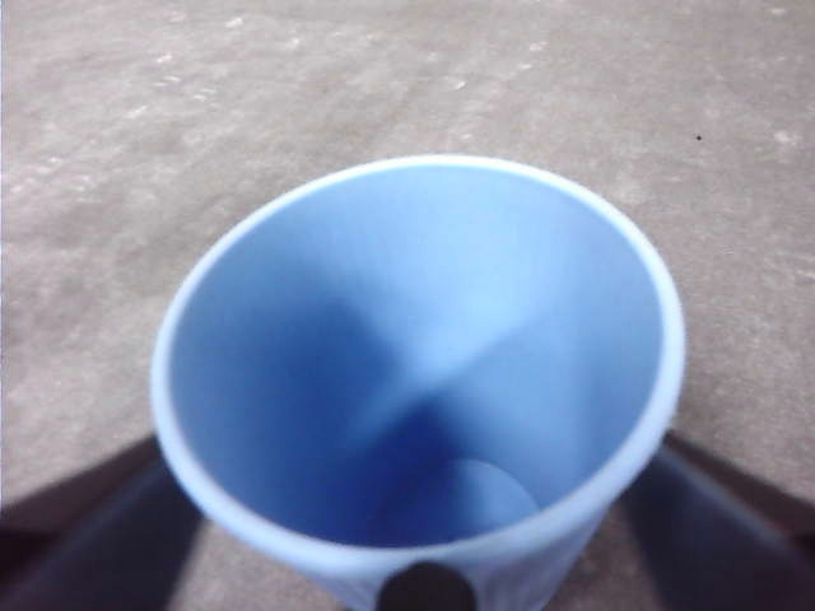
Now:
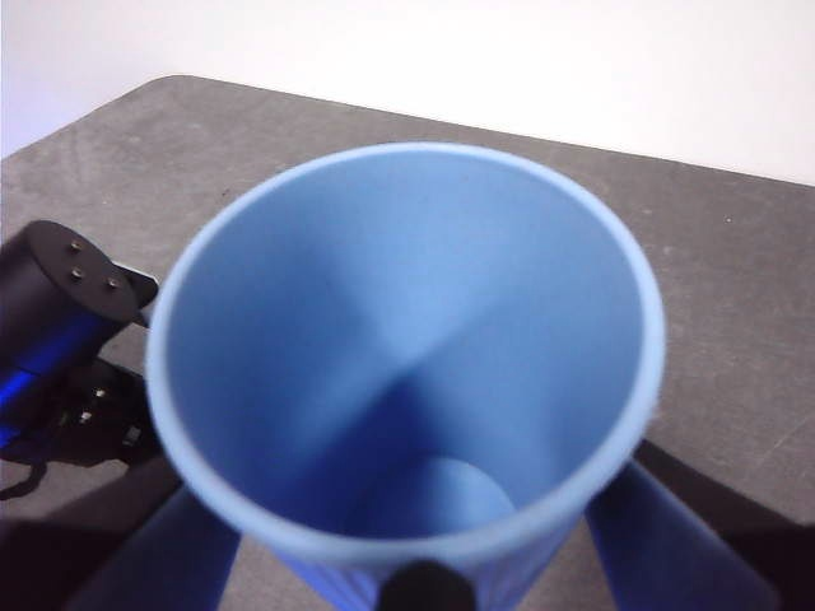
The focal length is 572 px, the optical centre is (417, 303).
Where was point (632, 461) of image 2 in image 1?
on the gripper
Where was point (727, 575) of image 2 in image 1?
on the gripper
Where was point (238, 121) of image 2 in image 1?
out of view
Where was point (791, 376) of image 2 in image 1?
out of view
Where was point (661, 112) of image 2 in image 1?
out of view
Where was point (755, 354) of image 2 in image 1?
out of view
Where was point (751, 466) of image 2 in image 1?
out of view
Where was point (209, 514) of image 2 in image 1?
on the gripper
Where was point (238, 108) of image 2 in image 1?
out of view
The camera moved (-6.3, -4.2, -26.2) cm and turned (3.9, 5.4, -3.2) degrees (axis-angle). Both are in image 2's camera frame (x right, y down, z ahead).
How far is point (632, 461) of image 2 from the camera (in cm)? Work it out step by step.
Same point in image 1: it moves with the camera, so can't triangulate
Estimated depth ~ 11.4 cm
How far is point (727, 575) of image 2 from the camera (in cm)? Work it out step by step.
Same point in image 1: it moves with the camera, so can't triangulate
Estimated depth ~ 8.7 cm
